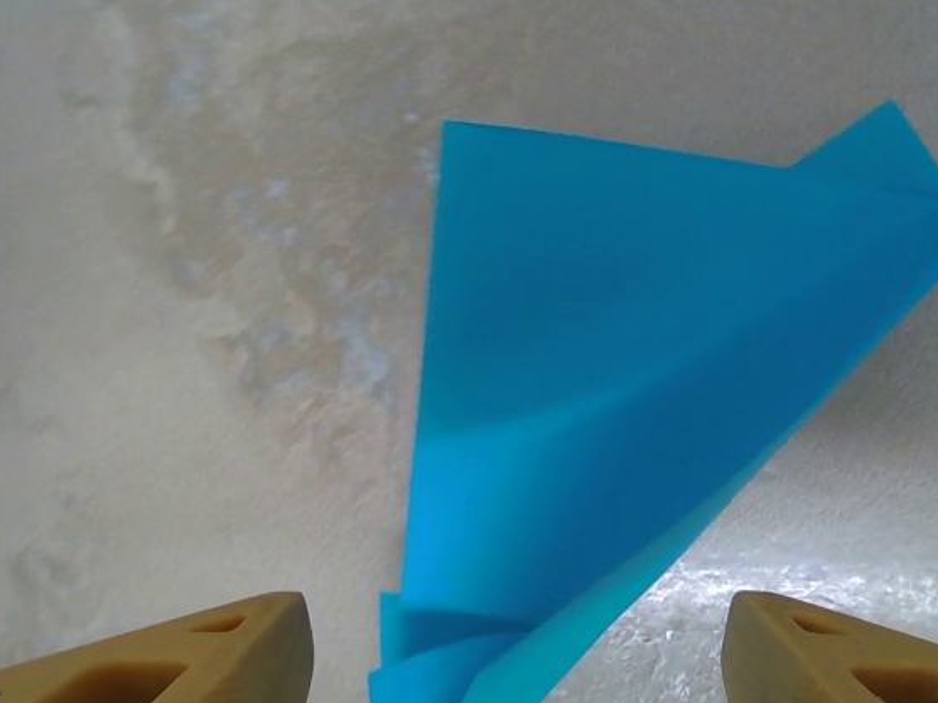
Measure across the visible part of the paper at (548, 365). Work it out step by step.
Actual size ~ 7.5 cm
Opposite edges: (433, 256), (712, 519)
Apparent size = sqrt((712 - 433)**2 + (519 - 256)**2) = 383 px
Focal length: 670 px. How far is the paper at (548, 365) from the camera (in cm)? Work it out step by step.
Distance from the camera = focal length * actual size / apparent size = 670 * 7.5 / 383 = 13.1 cm
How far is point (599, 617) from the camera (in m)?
0.139
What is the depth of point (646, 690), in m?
0.145
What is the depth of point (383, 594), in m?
0.162
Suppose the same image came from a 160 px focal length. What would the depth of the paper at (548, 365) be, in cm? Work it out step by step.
Distance from the camera = focal length * actual size / apparent size = 160 * 7.5 / 383 = 3.1 cm
